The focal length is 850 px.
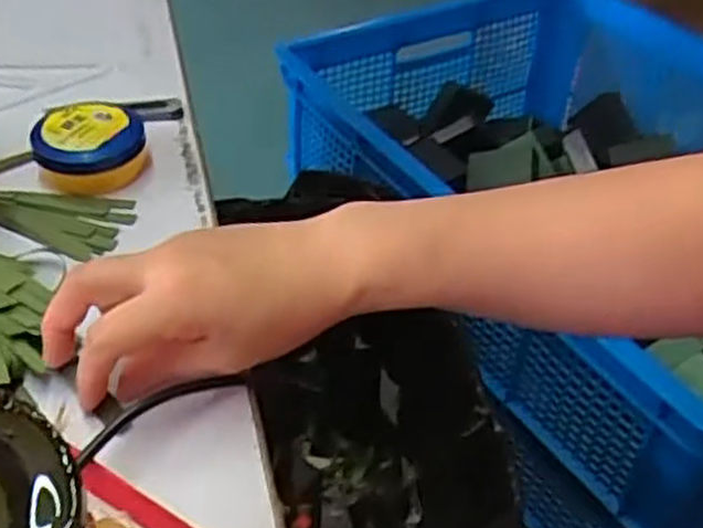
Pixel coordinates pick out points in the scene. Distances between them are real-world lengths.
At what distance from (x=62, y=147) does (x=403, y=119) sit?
2.964 ft

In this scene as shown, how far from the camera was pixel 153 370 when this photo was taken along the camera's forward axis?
1.316 feet

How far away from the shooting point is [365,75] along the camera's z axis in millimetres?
1298

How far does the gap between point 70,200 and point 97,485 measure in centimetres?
22.0

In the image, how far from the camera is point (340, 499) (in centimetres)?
106.8

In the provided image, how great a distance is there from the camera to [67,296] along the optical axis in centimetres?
38.7

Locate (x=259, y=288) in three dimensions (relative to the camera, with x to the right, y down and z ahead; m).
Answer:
(-0.042, 0.011, 0.381)

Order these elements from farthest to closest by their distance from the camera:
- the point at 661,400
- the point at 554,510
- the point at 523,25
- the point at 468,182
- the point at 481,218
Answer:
the point at 523,25
the point at 468,182
the point at 554,510
the point at 661,400
the point at 481,218

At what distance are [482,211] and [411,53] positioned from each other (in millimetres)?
969

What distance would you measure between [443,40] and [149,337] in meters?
1.084

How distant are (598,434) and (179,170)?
1.720 ft

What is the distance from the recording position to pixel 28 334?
41.8cm

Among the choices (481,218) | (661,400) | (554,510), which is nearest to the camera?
(481,218)

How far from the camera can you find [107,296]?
389mm

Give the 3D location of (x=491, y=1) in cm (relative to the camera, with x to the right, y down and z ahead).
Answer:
(22.7, -42.9, 138.5)

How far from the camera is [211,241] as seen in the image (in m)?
0.398

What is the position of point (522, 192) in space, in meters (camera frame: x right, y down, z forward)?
(0.085, -0.036, 0.429)

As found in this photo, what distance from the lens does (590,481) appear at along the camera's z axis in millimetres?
901

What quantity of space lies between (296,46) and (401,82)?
0.768 feet

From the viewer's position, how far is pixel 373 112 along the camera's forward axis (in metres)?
1.333

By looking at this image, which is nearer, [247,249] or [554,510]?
[247,249]

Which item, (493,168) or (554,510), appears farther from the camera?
(493,168)

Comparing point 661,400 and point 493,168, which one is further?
point 493,168
